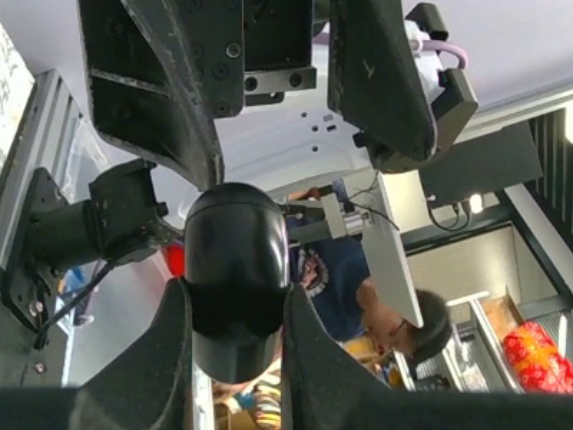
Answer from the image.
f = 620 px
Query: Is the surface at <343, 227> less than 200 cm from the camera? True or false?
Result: true
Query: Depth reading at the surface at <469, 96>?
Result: ~46.5 cm
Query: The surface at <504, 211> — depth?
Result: ~496.7 cm
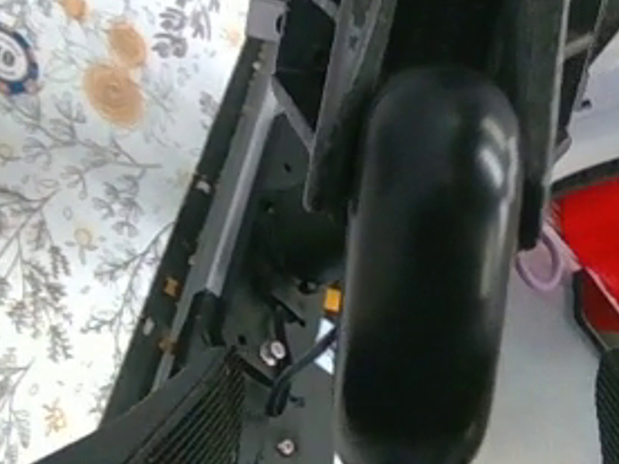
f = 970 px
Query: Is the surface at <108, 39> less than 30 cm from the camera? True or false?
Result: false
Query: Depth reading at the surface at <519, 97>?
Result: ~15.0 cm
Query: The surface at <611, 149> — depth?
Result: ~49.4 cm
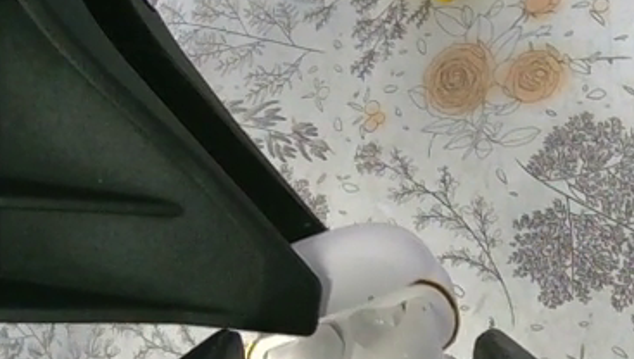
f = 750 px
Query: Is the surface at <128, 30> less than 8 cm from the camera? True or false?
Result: false
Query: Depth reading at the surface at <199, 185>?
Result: ~14.7 cm
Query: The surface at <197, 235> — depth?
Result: ~15.0 cm
